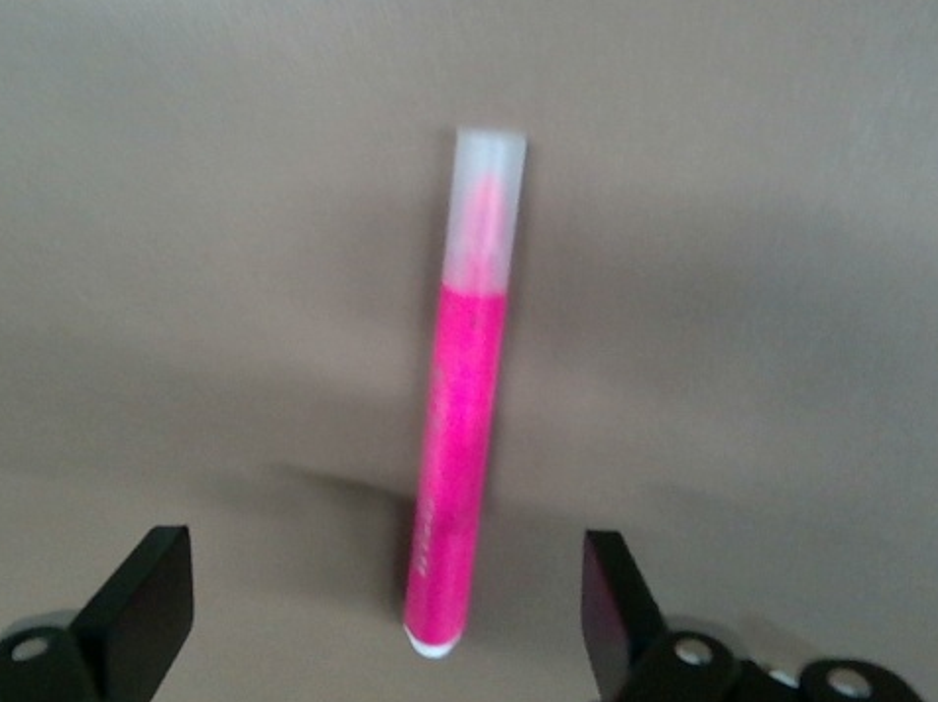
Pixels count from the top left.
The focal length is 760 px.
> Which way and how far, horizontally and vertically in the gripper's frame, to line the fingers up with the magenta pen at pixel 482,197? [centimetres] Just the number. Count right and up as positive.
(+1.9, +7.7)
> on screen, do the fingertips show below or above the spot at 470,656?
above
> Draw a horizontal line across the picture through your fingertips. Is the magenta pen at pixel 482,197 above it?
yes
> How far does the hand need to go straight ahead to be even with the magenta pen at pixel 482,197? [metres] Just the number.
0.018
